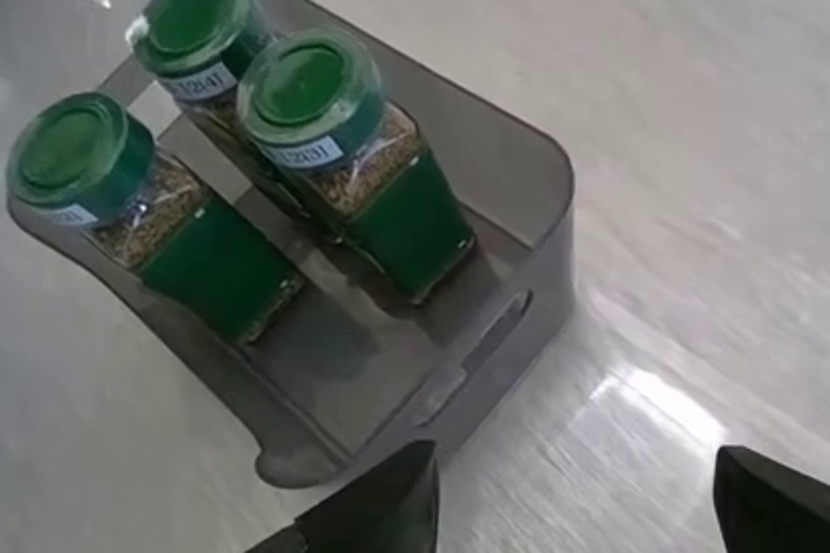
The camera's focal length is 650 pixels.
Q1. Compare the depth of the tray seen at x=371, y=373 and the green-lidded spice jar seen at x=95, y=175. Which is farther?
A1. The more distant is the tray.

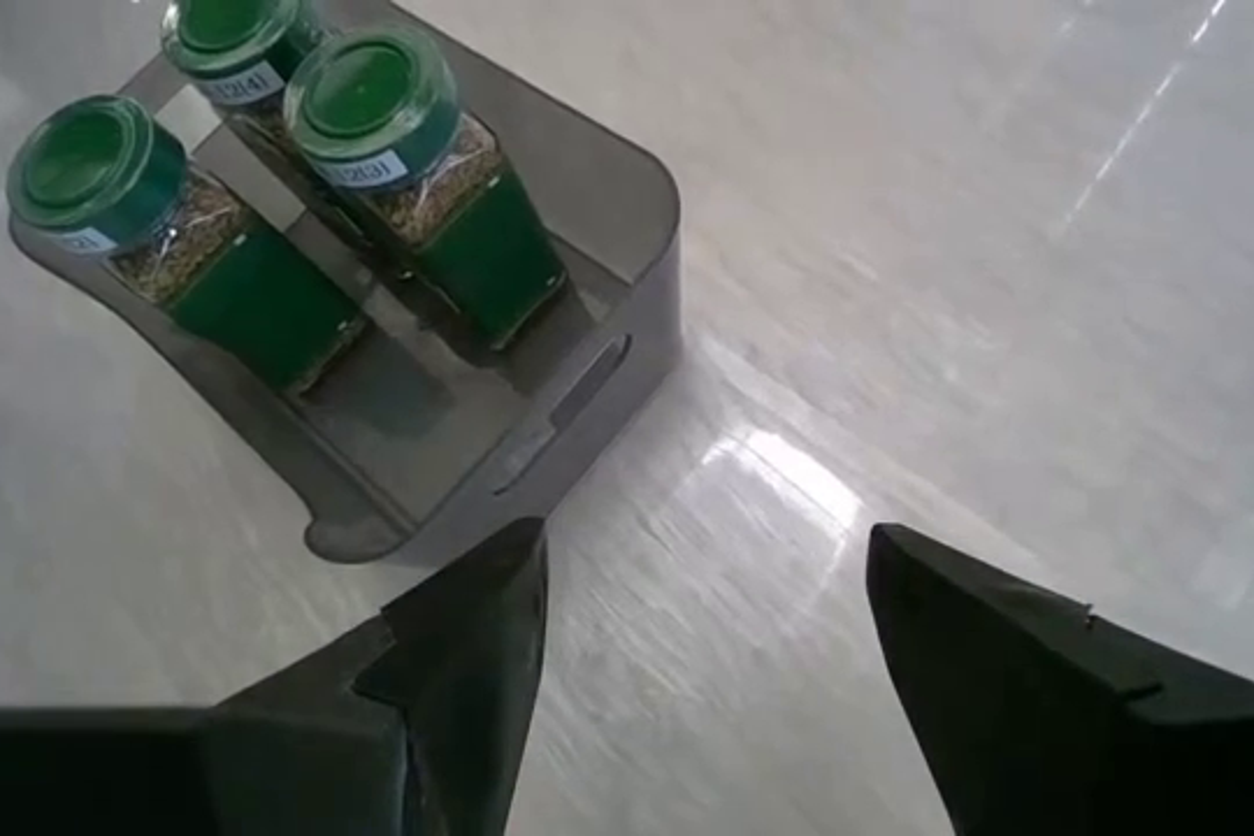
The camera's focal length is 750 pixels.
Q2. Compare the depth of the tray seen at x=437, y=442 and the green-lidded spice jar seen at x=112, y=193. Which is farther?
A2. The more distant is the tray.

